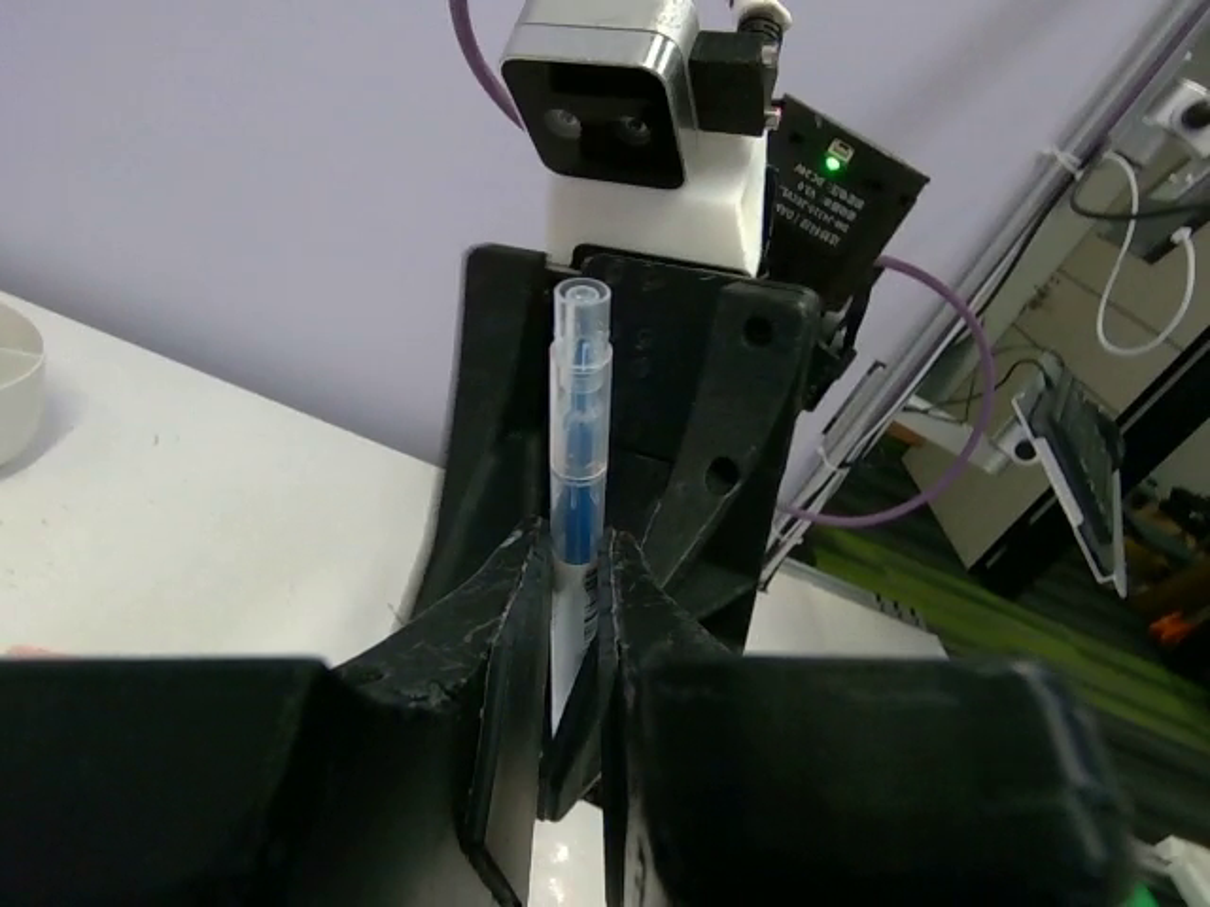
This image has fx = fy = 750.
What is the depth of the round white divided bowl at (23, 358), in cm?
57.6
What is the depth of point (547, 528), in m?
0.141
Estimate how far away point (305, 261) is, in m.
0.742
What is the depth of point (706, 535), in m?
0.166
